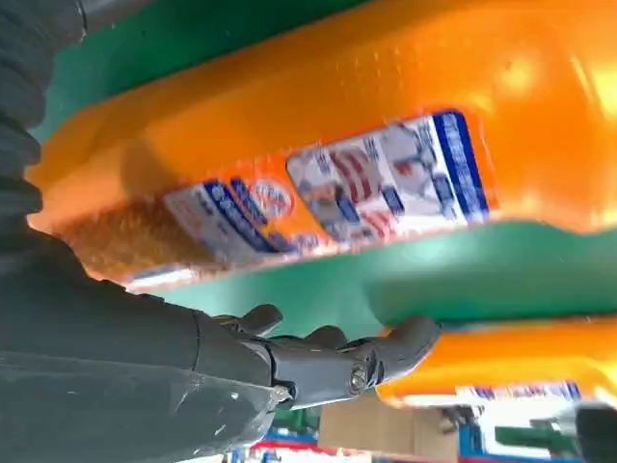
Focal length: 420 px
**Question:** Pixel (440, 263) to pixel (409, 262), how far? In centimetres, please. No need to be exact.
**Answer:** 2 cm.

**Question:** Pixel (546, 274) to pixel (462, 319), how far? In centimetres, please. No need to be exact.
**Answer:** 11 cm.

**Question:** Pixel (407, 394) to pixel (378, 258), how far? In centimetres, please. No need to be exact.
**Answer:** 19 cm.

**Question:** Guess how far pixel (407, 394) is from the lens. In centimetres, please. No need to be exact.
**Answer:** 40 cm.

**Question:** Could you check which is nearer to the camera, pixel (409, 262) or pixel (462, 319)?
**Answer:** Pixel (409, 262).

**Question:** Could you estimate how far pixel (546, 274) is from the camera? In centimetres, please. No need to be exact.
**Answer:** 28 cm.

**Question:** Need depth of pixel (292, 308) from the camera. In centimetres, please. No need to be exact.
**Answer:** 39 cm.

**Question:** So how far away from us is pixel (378, 258) in this picture? In centimetres, please. No need to be exact.
**Answer:** 29 cm.

